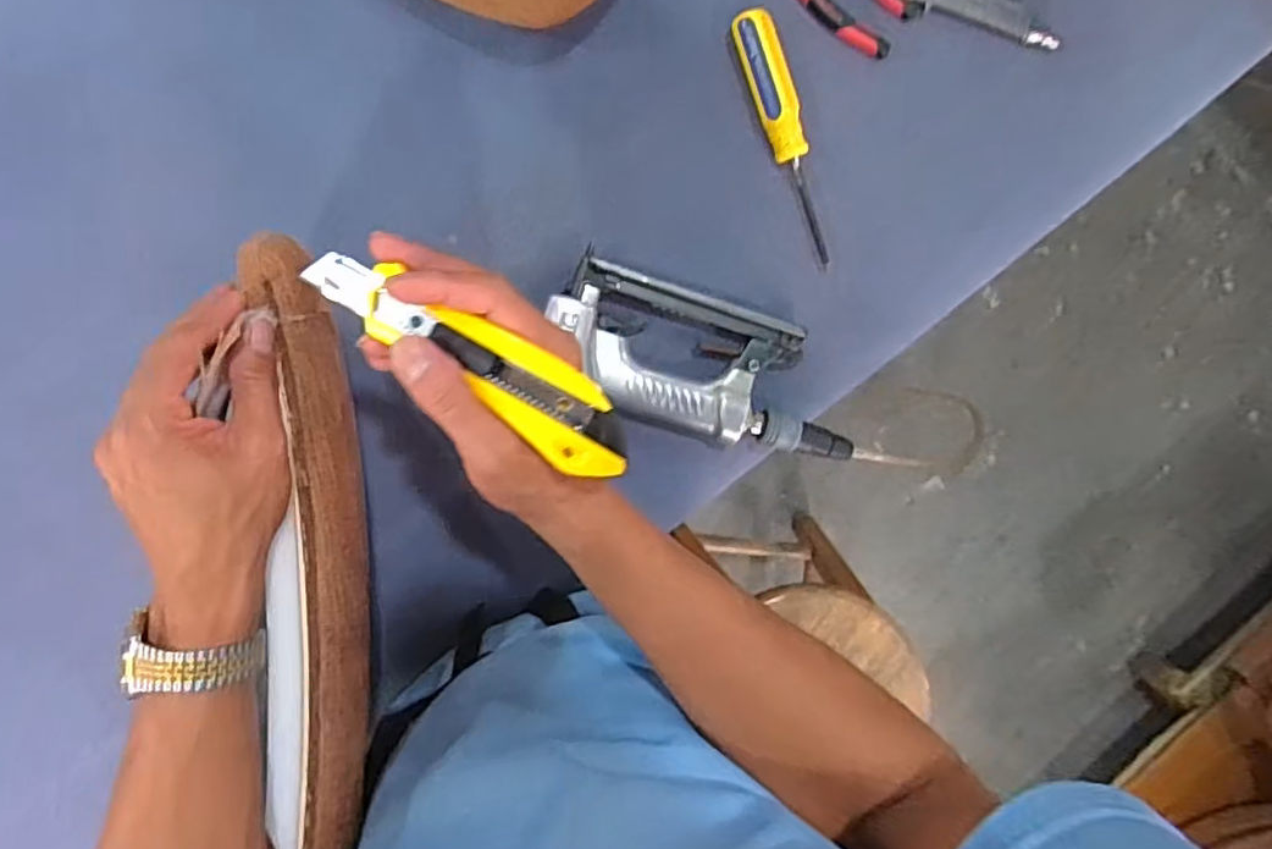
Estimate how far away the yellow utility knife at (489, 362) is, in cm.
31.6
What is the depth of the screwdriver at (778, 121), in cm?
55.6
